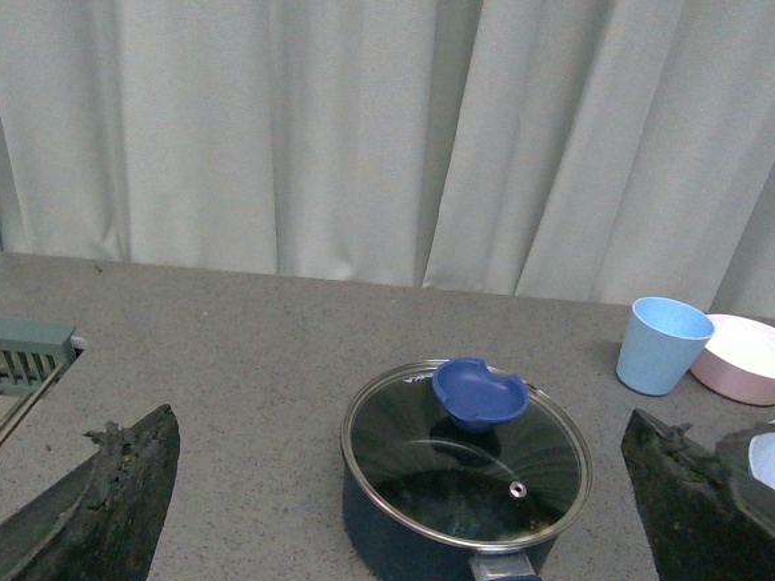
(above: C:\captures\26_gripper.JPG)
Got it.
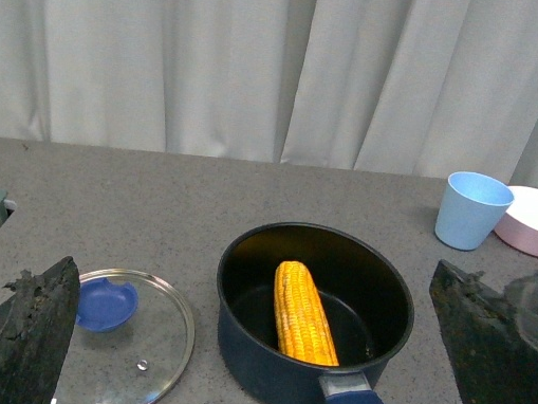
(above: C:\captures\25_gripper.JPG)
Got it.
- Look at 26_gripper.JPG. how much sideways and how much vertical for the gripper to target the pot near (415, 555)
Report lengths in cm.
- 3.1 cm right / 21.3 cm down
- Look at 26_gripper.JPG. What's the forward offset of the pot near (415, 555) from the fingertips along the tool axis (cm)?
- 13.1 cm
